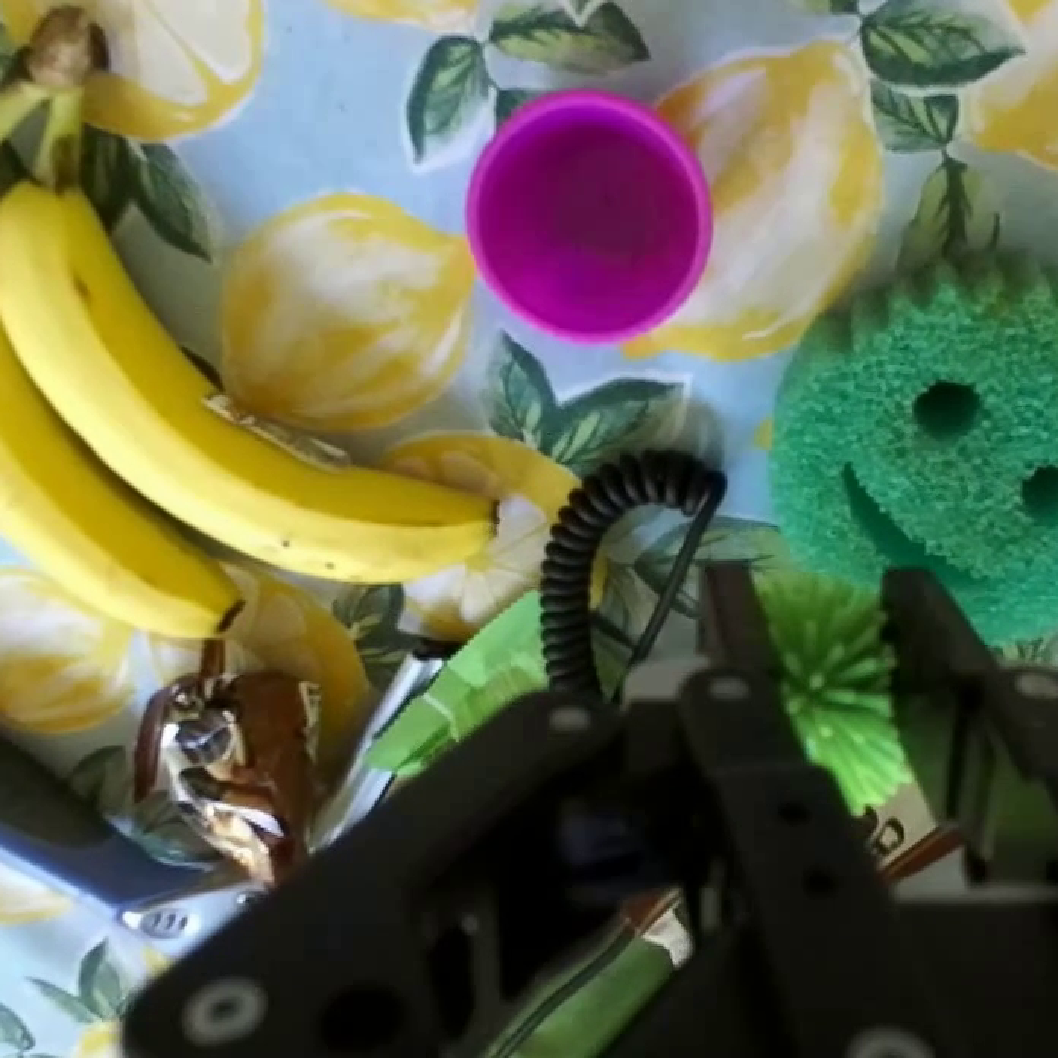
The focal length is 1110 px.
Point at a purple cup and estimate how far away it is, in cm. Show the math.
Pixel: (590, 216)
Edge pixels: (467, 190), (710, 242)
Span in the image = sqrt((710 - 467)**2 + (242 - 190)**2) = 249 px
Real span ~ 6.0 cm
Distance from the camera = focal length * real span / span in the image = 1110 * 6.0 / 249 = 26.7 cm
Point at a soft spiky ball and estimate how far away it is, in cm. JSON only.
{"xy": [832, 678], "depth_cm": 16.2}
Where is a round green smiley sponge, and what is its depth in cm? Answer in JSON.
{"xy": [985, 435], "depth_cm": 26.5}
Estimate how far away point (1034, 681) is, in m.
0.129
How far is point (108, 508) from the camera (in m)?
0.336
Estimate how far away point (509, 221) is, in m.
0.281
